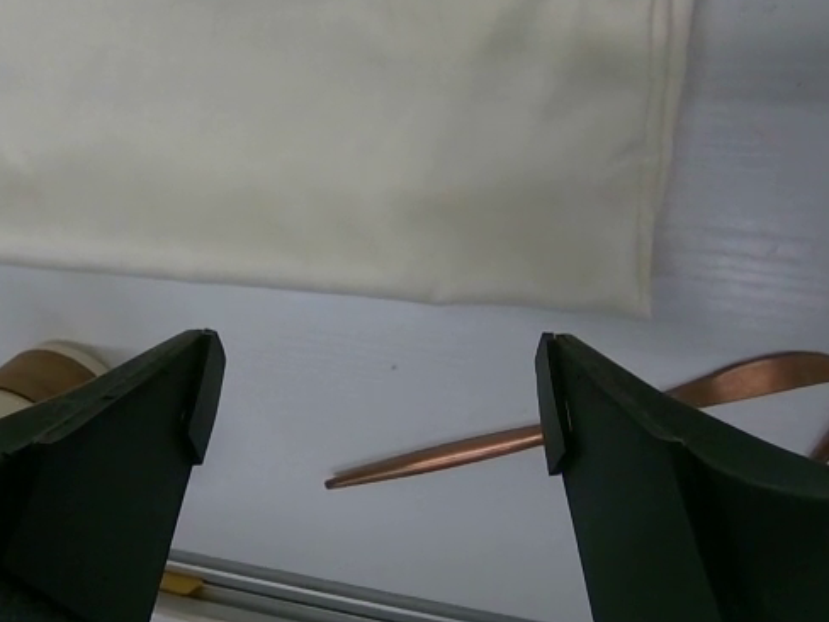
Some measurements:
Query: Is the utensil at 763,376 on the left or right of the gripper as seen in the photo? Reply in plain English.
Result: Confirmed: right.
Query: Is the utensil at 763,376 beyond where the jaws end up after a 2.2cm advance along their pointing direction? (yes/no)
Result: Yes.
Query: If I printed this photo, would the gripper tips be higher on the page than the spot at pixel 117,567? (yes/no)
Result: Yes.
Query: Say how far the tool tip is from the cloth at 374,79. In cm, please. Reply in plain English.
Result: Looks like 10.4cm.
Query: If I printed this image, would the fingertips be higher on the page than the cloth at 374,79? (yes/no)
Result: No.
